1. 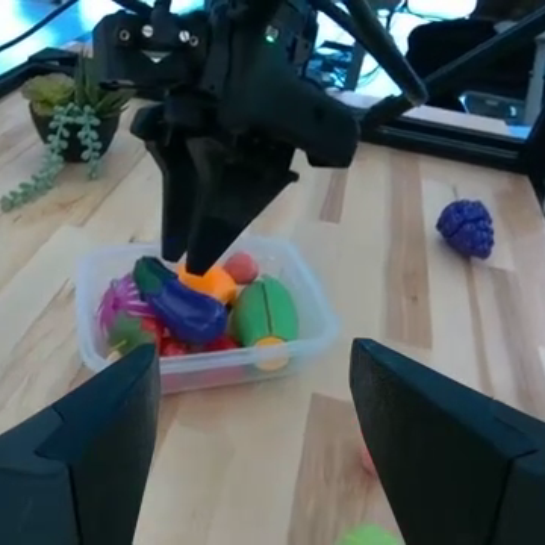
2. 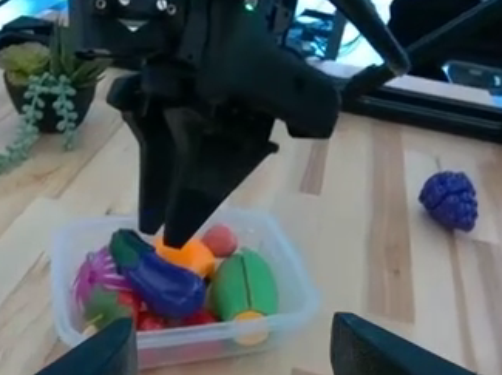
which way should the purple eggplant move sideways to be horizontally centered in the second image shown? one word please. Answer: right
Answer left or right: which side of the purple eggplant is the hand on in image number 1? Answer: right
